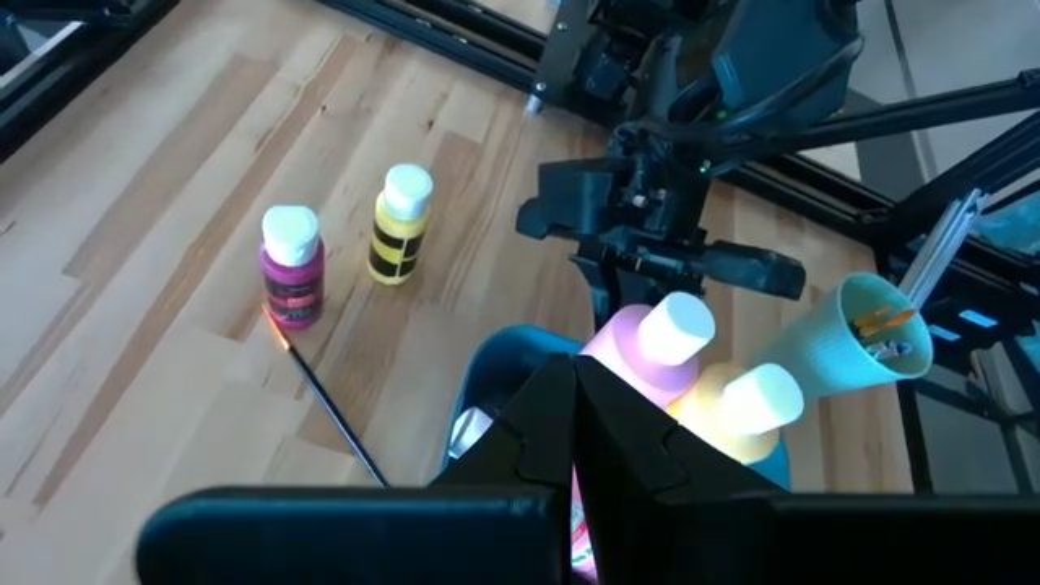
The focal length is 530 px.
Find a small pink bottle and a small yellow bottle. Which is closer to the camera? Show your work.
Small pink bottle: at (290, 249), depth ≈ 26.9 cm
Small yellow bottle: at (402, 202), depth ≈ 30.5 cm
Comparison: 26.9 < 30.5
Answer: small pink bottle
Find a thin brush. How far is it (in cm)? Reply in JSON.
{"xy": [283, 340], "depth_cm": 33.6}
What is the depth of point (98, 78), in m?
0.380
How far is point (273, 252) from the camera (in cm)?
27.4
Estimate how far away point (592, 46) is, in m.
0.493
